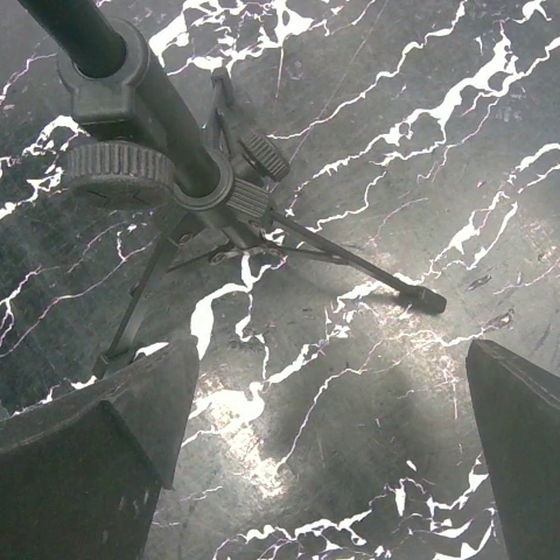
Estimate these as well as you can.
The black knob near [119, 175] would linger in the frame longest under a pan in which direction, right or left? Left.
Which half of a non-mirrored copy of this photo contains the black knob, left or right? Left.
